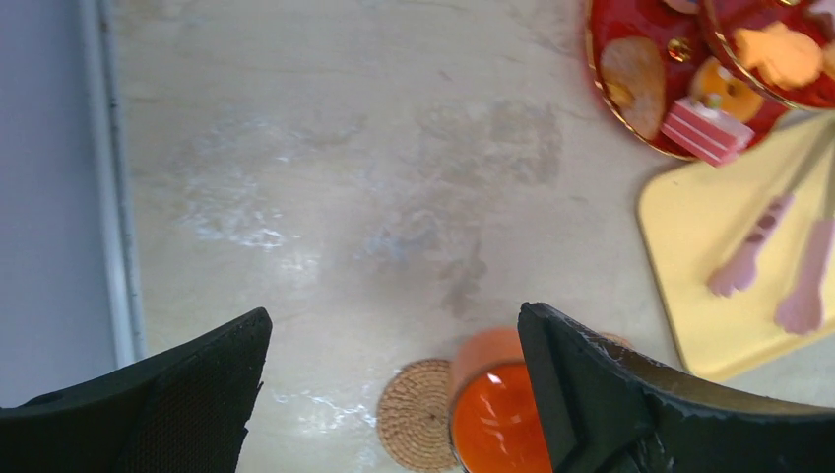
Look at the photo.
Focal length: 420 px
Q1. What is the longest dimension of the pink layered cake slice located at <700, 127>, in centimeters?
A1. In real life, the pink layered cake slice located at <700, 127> is about 7.0 centimeters long.

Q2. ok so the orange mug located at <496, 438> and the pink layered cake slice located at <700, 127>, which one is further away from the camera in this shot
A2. When the orange mug located at <496, 438> and the pink layered cake slice located at <700, 127> are compared by camera distance, the farther is the pink layered cake slice.

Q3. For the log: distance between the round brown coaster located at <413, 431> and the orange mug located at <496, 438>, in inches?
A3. A straight line from the round brown coaster located at <413, 431> to the orange mug located at <496, 438> would be 6.5 inches long.

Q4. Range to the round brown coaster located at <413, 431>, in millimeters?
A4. Looking through the camera, the round brown coaster located at <413, 431> is about 395 millimeters away.

